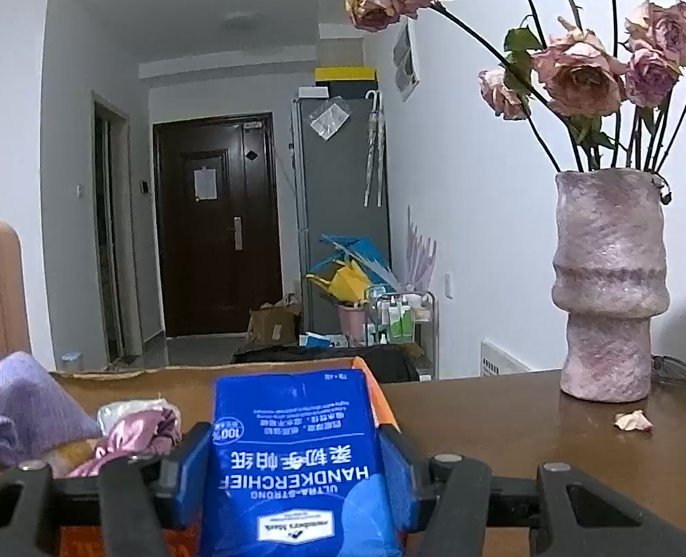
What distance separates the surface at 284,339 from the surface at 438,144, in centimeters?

269.7cm

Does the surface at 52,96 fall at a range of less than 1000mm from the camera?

No

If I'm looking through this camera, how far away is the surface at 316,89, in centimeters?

299.7cm

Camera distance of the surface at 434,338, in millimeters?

2065mm

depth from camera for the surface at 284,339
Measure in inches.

166.6in

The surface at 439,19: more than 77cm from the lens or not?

Yes

